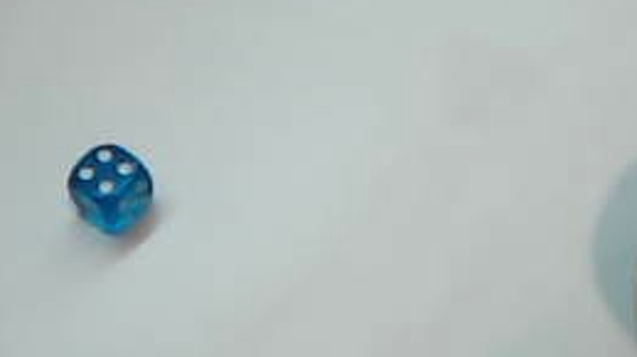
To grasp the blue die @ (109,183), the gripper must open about 1.6 centimeters.
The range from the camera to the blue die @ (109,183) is 20.0 centimeters.
